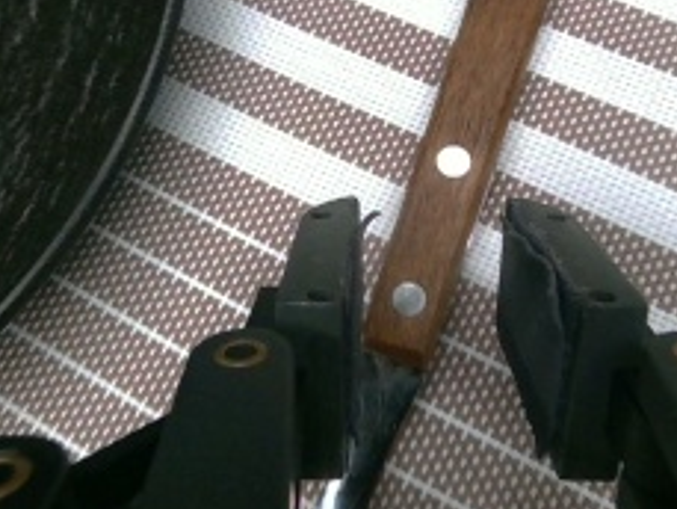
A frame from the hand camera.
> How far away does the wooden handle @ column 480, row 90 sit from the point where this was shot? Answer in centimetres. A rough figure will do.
12 centimetres.
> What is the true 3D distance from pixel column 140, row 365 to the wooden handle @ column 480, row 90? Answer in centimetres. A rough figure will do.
9 centimetres.
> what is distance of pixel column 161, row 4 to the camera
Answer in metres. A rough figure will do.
0.12 metres.
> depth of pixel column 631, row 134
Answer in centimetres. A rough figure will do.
13 centimetres.
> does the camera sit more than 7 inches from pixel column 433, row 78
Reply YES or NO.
NO.
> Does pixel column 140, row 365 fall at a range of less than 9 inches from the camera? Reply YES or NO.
YES.
